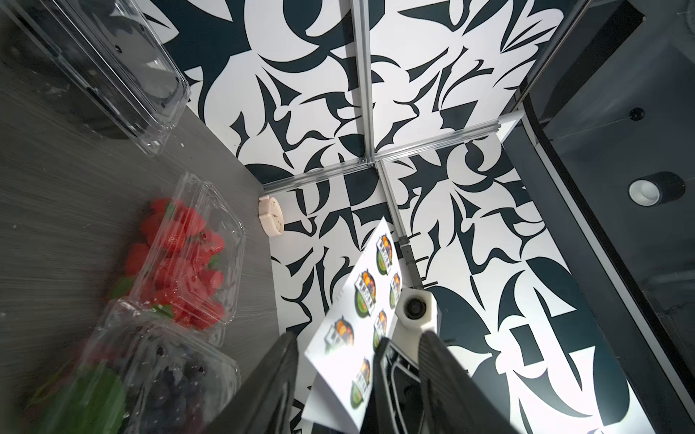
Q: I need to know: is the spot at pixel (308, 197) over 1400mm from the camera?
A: Nope.
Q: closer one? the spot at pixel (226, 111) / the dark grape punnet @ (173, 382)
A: The dark grape punnet @ (173, 382).
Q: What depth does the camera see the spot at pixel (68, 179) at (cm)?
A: 27cm.
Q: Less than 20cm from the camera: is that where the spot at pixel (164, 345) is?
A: Nope.
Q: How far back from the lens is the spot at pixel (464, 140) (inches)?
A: 37in.
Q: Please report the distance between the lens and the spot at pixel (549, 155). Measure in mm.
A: 1875mm.
